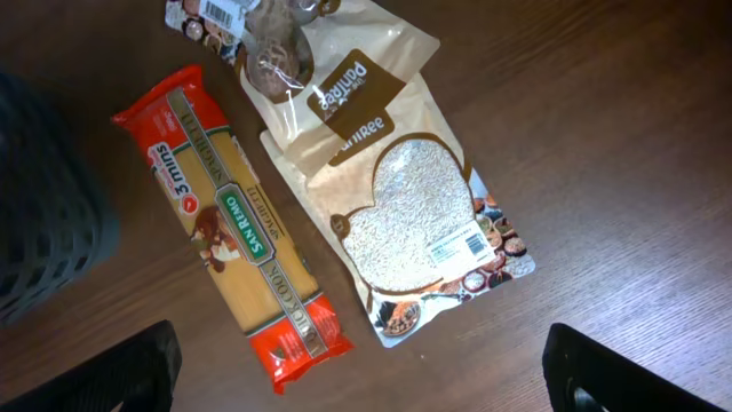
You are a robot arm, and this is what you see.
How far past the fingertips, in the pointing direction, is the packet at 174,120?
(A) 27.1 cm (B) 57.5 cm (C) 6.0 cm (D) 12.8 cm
A

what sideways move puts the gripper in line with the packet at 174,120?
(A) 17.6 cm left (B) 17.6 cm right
A

